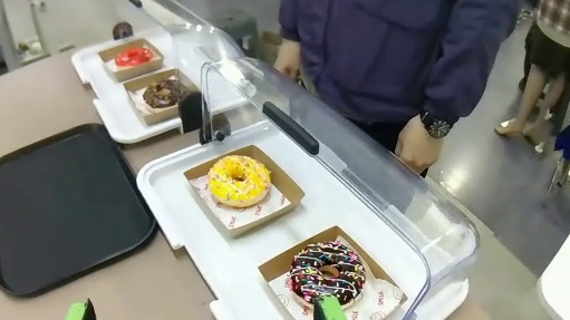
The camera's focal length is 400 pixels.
A caption banner slides in from one edge of the photo. From which edge, top or bottom, must it come to cover the sprinkled chocolate donut at pixel (327, 268) before the yellow donut at pixel (238, 181)?
bottom
In standard pixel coordinates, does the sprinkled chocolate donut at pixel (327, 268) have a smaller x-coordinate than the yellow donut at pixel (238, 181)?
no
Would denying that the yellow donut at pixel (238, 181) is to the left of the sprinkled chocolate donut at pixel (327, 268) be a mistake?
yes
